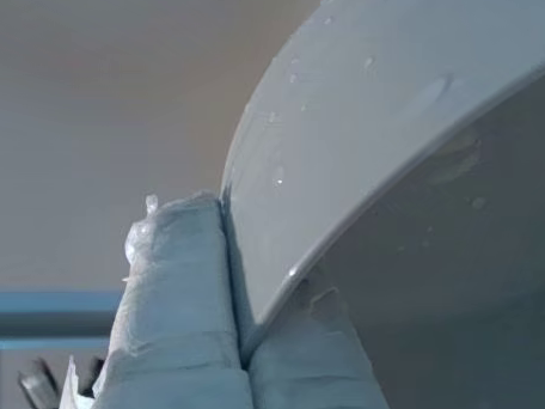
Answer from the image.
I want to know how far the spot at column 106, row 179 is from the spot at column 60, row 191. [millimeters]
38 mm
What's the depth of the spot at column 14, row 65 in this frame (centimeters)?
52.9 cm
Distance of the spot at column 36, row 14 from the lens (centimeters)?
52.0 cm
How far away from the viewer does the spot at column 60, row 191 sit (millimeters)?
587 mm
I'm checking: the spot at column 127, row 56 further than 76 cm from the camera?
No
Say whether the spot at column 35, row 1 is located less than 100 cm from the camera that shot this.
Yes
